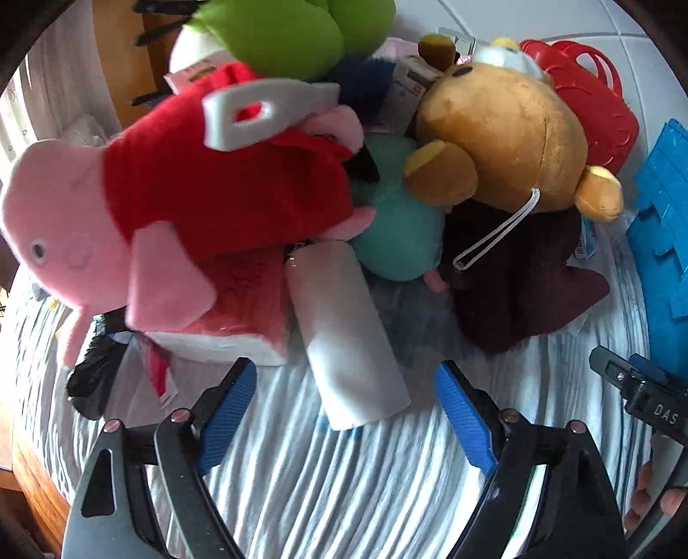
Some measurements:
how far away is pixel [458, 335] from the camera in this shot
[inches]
Roughly 6.7 inches.
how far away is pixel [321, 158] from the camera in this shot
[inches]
Roughly 4.1 inches.
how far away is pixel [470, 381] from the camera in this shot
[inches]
Roughly 6.1 inches.
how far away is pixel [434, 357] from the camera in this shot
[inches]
Roughly 6.4 inches.
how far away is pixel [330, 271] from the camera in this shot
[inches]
Roughly 5.5 inches.
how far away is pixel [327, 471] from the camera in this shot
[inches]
Roughly 4.9 inches.
